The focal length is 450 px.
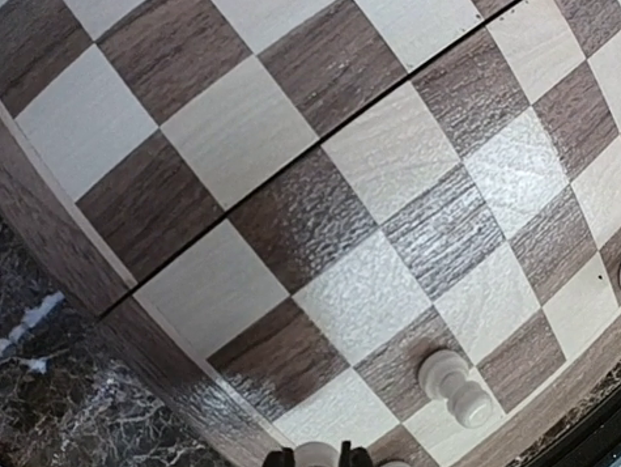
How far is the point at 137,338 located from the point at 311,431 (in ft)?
0.20

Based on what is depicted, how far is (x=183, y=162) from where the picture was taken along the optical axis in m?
0.11

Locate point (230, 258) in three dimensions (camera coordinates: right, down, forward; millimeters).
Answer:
(-21, 7, 117)

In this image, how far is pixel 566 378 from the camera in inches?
5.77

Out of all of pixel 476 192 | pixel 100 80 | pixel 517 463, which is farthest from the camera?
pixel 517 463

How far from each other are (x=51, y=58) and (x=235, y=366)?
100 mm

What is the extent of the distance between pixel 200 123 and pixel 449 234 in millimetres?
75

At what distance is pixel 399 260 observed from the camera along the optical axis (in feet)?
0.41

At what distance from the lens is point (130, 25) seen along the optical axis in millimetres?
101

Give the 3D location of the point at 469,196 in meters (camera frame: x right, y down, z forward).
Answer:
(0.046, -0.011, 0.124)

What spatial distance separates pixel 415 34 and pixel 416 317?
0.265ft

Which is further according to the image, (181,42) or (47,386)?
(47,386)

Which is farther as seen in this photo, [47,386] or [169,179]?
[47,386]

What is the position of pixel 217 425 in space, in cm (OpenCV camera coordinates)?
(-2.8, 5.8, 12.6)

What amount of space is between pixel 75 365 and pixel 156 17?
0.12m

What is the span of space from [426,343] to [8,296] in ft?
0.47

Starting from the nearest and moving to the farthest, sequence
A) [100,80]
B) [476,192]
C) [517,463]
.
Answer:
[100,80]
[476,192]
[517,463]

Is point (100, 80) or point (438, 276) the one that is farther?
point (438, 276)

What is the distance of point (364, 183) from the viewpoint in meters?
0.12

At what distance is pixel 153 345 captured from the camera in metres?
0.12

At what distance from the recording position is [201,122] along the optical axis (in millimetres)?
109

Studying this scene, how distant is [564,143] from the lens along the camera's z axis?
126 mm

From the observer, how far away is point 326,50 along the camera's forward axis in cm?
11.0
